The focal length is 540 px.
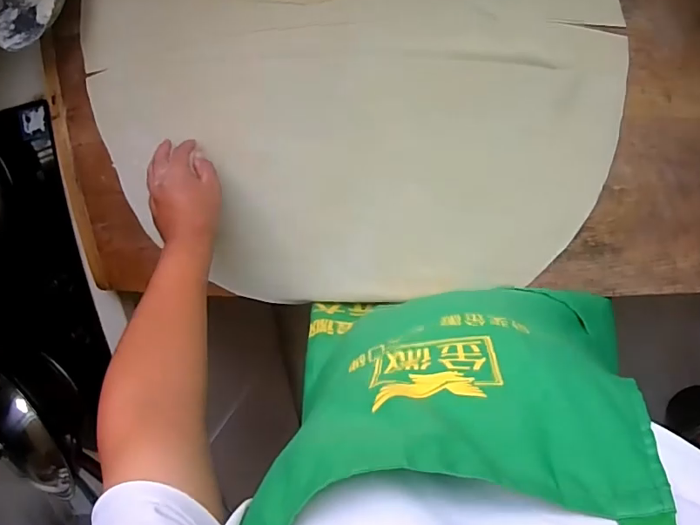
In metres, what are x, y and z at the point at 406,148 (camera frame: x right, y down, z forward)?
(0.060, -0.122, 0.564)

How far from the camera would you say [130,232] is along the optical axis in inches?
30.62

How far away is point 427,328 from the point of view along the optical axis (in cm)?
42.7

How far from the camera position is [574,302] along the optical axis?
1.773 feet

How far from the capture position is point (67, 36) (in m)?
0.664

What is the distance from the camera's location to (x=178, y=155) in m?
0.625

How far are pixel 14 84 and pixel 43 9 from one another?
23.1 cm

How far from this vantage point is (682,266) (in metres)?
0.561

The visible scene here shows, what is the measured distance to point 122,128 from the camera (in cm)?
68.9

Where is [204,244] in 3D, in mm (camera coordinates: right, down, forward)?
(-157, -18, 565)

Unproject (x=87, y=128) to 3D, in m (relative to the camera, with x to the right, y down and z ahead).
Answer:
(-0.397, -0.190, 0.718)

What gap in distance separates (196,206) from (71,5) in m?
0.394

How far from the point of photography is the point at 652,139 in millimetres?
510

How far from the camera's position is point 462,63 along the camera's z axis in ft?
1.699
